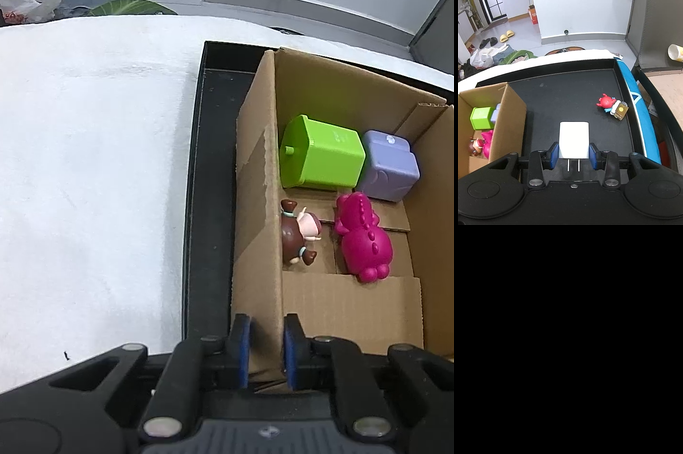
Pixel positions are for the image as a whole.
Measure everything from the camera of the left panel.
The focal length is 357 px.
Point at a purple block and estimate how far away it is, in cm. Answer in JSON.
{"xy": [390, 172], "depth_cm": 26.7}
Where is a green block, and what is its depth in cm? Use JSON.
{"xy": [320, 153], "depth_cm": 24.6}
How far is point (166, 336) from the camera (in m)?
0.221
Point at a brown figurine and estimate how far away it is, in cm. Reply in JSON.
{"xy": [299, 239], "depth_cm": 24.0}
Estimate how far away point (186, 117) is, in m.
0.297
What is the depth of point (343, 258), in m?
0.269
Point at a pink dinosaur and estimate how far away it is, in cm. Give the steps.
Position in the image: (363, 239)
Endpoints: (346, 194), (378, 280)
Span in pixels = sqrt((378 - 346)^2 + (280 - 194)^2) = 92 px
True span: about 6.9 cm
Distance = focal length * true span / span in pixels = 357 * 6.9 / 92 = 26.8 cm
